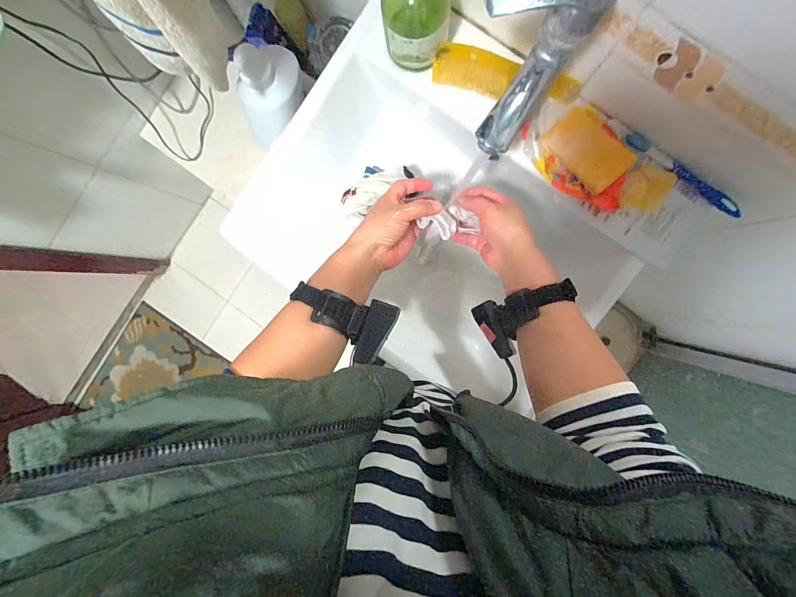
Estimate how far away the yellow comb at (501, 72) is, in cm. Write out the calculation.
Opposite edges: (435, 57), (576, 97)
Physical span across the line of sight: about 19.4 cm
Apparent span = sqrt((576 - 435)^2 + (97 - 57)^2) = 147 px
Focal length: about 340 px
Depth = focal length * physical span / apparent span = 340 * 19.4 / 147 = 44.9 cm
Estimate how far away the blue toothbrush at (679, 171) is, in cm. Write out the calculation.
Opposite edges: (608, 121), (741, 216)
Physical span across the line of sight: about 21.0 cm
Apparent span = sqrt((741 - 608)^2 + (216 - 121)^2) = 163 px
Depth = focal length * physical span / apparent span = 340 * 21.0 / 163 = 43.8 cm
